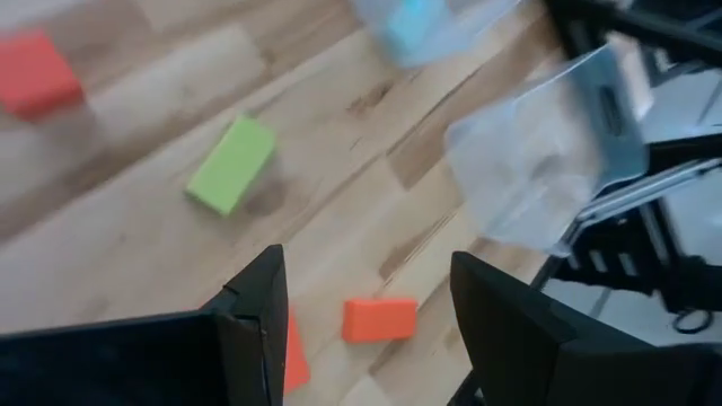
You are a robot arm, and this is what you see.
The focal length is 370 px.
[INFO] the red block @ (379, 319) depth estimate: 27.9 cm
[INFO] nearest to cam (point (451, 49)|point (141, 261)): point (141, 261)
[INFO] lens-to-point (36, 199) distance: 18.9 cm
